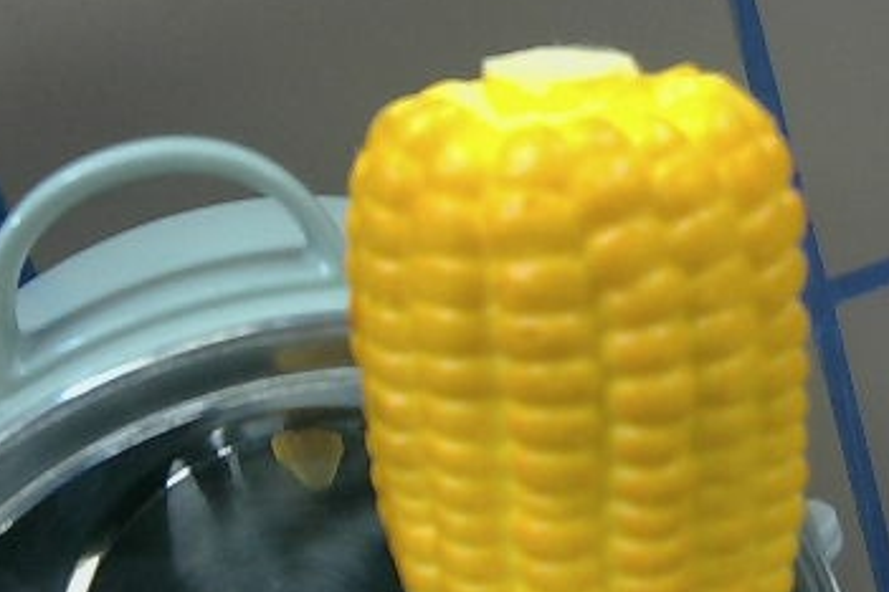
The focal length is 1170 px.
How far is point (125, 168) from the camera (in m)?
0.23
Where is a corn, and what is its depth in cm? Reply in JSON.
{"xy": [578, 322], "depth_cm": 10.5}
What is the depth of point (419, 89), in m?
0.36
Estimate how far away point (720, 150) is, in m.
0.11
